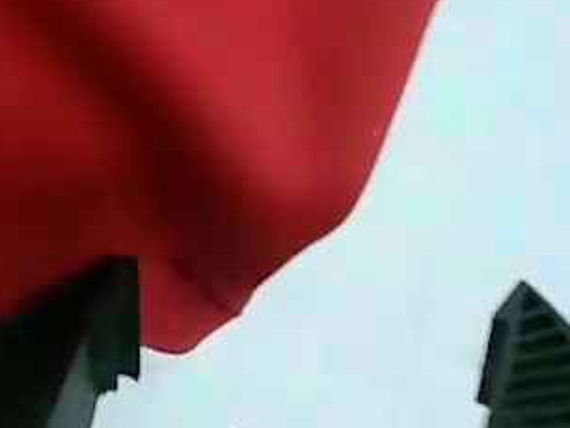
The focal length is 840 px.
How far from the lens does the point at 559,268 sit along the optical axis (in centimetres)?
23.5

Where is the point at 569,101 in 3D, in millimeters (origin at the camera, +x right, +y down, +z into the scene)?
(71, -29, 220)

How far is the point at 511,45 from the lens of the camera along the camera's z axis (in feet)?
0.69

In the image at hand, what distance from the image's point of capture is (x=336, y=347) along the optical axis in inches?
8.82

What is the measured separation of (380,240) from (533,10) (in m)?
0.07

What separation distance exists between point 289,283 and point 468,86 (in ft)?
0.21

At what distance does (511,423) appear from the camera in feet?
0.32

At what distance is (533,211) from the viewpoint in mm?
227

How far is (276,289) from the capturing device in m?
0.21

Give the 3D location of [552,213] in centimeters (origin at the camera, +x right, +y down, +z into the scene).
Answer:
(6.9, -0.1, 22.9)

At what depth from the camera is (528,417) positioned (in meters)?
0.10

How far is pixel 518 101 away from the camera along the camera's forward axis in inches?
8.49

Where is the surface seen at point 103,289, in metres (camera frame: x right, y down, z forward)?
(-0.027, 0.012, 0.126)

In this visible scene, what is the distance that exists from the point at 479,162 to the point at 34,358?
0.463ft

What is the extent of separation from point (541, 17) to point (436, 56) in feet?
0.09

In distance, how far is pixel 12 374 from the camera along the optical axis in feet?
0.34
